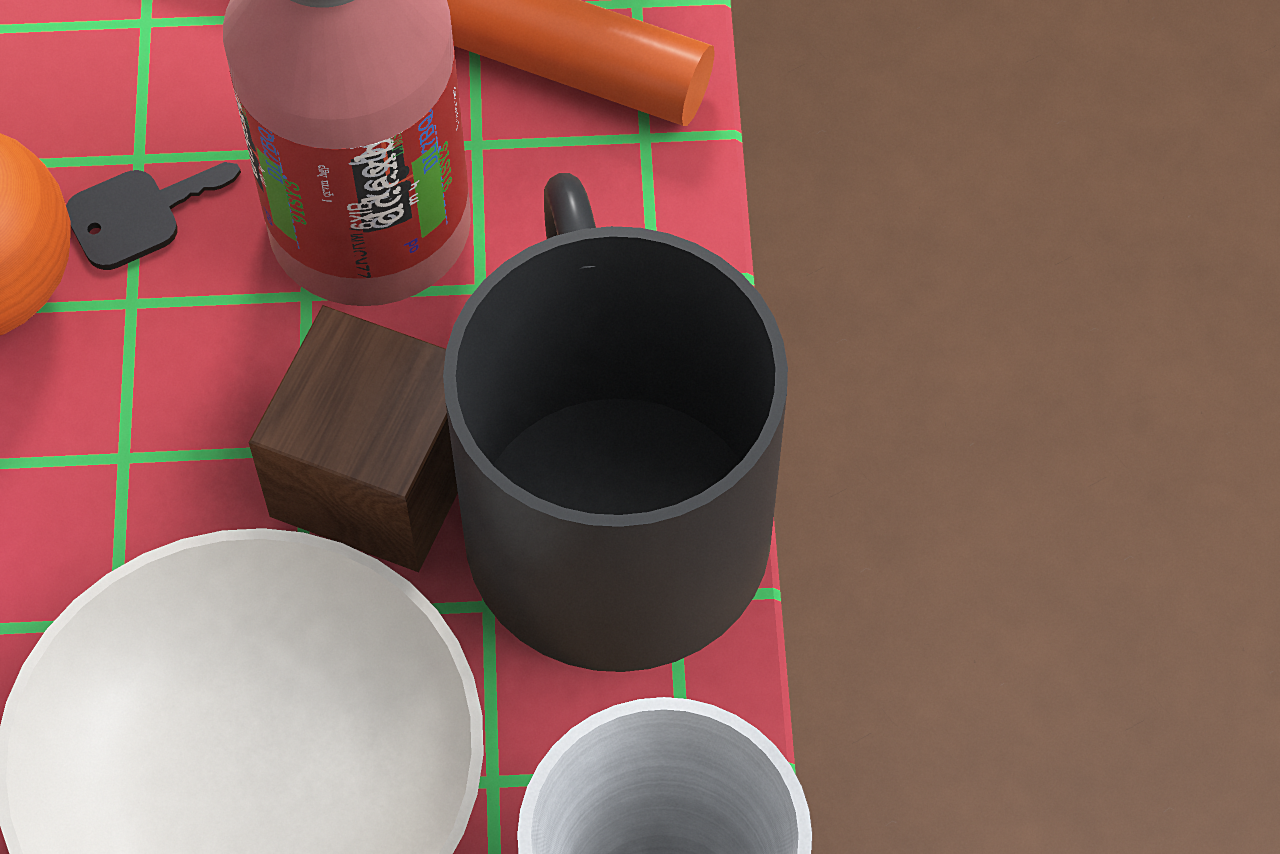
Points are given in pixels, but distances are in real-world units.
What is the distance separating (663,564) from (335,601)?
0.098 meters

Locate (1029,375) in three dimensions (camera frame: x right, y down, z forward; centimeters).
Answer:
(27.3, -3.6, 179.1)

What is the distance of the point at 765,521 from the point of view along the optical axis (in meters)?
0.646

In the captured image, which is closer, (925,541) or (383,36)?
(383,36)

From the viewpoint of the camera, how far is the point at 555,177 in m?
0.659

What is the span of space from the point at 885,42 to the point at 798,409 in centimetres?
32.5

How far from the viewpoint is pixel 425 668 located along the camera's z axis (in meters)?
0.651

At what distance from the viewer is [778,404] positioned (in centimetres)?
60.7

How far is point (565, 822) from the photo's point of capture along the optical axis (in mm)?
595

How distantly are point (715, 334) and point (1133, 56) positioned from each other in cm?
134.1

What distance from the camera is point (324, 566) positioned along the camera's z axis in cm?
66.0

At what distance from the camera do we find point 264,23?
63.6 centimetres

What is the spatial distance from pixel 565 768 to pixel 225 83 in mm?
275

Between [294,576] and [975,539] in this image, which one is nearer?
[294,576]

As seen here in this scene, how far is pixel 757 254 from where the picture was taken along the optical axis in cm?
183.8

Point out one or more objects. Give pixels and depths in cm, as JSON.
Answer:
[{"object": "block", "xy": [360, 440], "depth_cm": 65.1}]

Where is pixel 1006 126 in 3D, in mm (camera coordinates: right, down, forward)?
(272, -223, 1891)

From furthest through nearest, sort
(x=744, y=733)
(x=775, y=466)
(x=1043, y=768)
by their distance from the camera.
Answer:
(x=1043, y=768) > (x=775, y=466) > (x=744, y=733)
